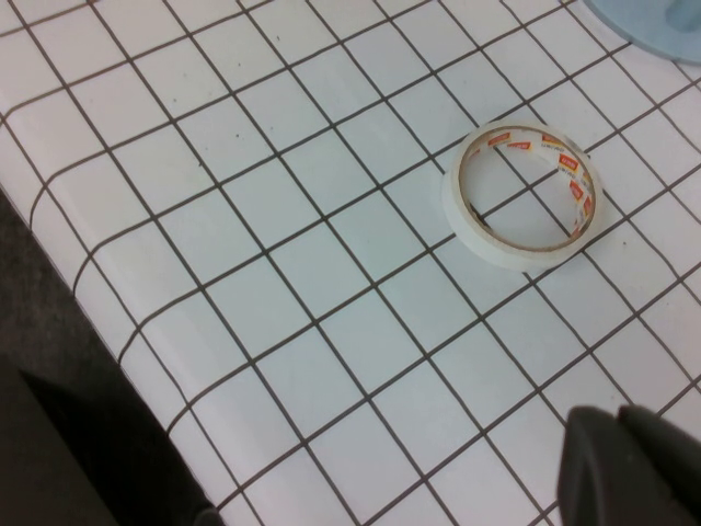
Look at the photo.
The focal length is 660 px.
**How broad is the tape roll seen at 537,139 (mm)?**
88 mm

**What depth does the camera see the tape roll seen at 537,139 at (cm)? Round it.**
40 cm

